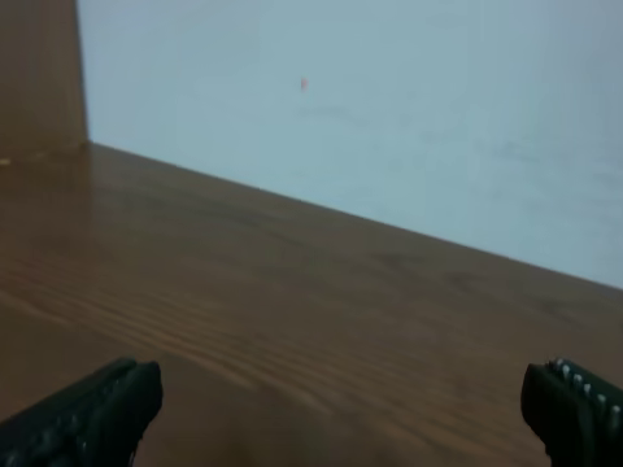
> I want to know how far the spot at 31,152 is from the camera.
Roughly 25.1 in from the viewpoint.
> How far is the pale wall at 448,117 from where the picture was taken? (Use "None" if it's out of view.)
Somewhere near 20.9 in.
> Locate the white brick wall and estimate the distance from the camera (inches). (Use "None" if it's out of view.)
None
